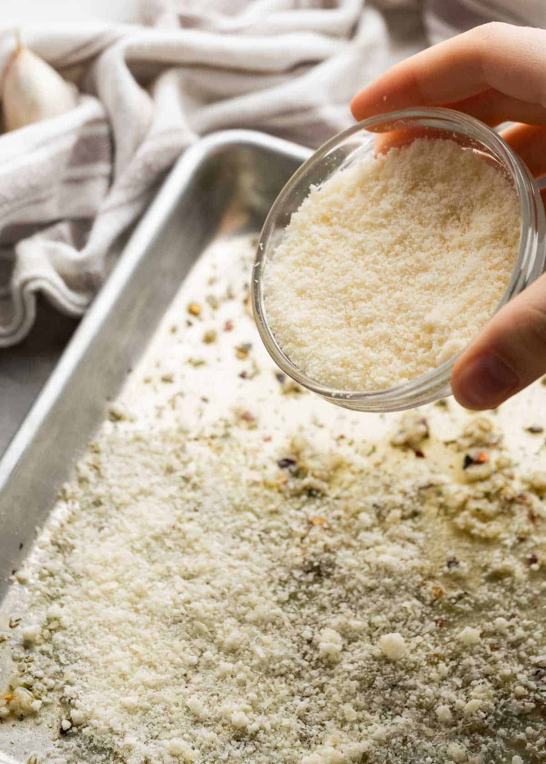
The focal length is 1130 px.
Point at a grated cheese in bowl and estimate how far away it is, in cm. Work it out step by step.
Location: (391, 264)
Edges: (290, 358), (497, 170)
Apparent size = sqrt((497 - 290)**2 + (358 - 170)**2) = 280 px
Actual size ~ 6.6 cm
Depth = focal length * actual size / apparent size = 1130 * 6.6 / 280 = 26.6 cm
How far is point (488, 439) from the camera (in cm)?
32.8
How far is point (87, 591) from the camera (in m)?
0.30
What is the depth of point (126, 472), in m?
0.33
